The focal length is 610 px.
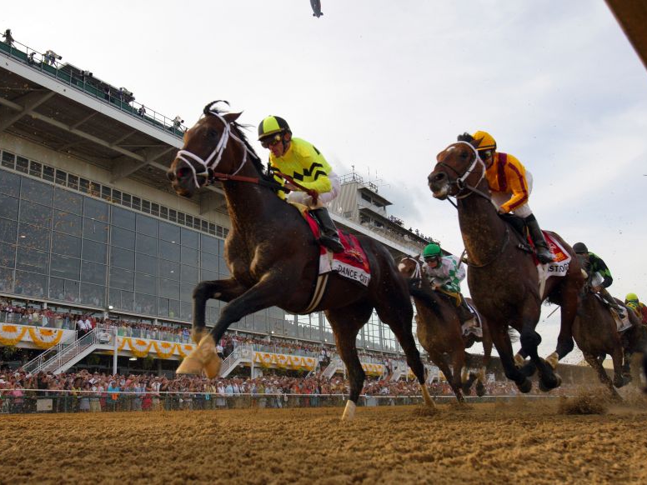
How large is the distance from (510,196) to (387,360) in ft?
110

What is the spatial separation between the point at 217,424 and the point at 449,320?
534 cm

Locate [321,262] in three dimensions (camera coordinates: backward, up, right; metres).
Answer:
(-6.37, -0.21, -0.02)

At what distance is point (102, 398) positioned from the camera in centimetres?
1295

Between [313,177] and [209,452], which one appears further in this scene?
[313,177]

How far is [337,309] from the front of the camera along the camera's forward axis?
7.64m

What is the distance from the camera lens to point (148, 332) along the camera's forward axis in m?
26.6

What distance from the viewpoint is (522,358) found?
705 centimetres

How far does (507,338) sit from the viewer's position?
712cm

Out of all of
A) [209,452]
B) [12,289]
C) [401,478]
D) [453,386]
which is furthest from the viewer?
[12,289]

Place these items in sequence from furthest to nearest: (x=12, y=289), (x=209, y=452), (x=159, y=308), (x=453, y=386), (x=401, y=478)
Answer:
(x=159, y=308) → (x=12, y=289) → (x=453, y=386) → (x=209, y=452) → (x=401, y=478)

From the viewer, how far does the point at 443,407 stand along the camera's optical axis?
9.46 m

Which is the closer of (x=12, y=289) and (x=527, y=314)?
(x=527, y=314)

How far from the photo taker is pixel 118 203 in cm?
3074

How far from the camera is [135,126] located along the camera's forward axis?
93.8 feet

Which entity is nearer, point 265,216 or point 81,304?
point 265,216

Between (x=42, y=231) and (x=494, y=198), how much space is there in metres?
23.9

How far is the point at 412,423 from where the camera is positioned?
547 centimetres

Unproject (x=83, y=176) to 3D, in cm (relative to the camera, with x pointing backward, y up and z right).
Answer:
(-2909, 317, -1147)

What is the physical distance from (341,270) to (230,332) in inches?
1121

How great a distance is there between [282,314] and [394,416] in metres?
32.4

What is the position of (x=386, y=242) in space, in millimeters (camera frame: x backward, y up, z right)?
(-49820, 35, 5153)

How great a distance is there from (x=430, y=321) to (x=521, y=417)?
381 centimetres
